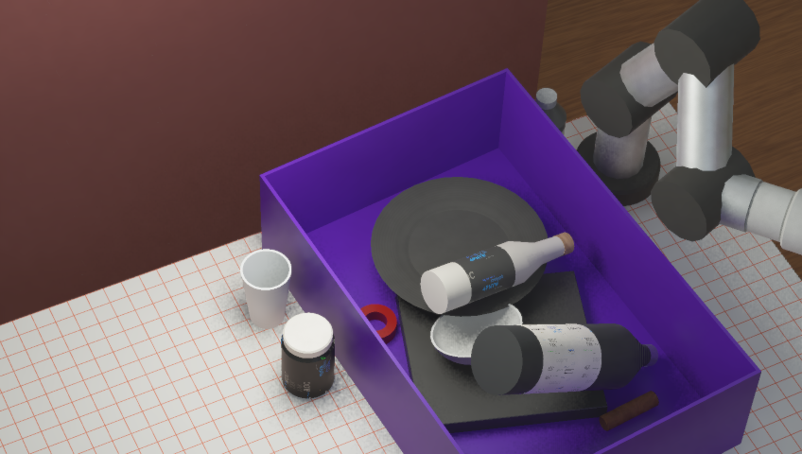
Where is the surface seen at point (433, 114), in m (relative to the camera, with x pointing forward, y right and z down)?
(3.046, 0.046, -0.158)

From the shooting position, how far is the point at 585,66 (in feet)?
13.854

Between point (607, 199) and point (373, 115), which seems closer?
point (607, 199)

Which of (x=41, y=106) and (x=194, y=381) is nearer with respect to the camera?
(x=194, y=381)

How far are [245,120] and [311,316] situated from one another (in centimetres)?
67.6

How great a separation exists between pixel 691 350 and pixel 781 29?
5.089 ft

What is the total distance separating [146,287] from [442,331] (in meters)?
0.424

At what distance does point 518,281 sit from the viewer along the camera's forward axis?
9.604ft

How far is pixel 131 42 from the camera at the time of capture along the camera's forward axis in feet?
10.519

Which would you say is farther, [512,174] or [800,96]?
[800,96]

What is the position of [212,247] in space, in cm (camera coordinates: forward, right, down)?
(367.3, -32.0, 3.5)

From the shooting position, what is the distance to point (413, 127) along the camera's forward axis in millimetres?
3042

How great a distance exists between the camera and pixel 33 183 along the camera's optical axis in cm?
334.0

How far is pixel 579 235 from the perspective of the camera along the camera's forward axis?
3.071 meters

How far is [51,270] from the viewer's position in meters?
3.519

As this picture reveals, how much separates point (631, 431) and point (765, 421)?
185 millimetres

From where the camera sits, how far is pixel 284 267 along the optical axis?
294.3 centimetres
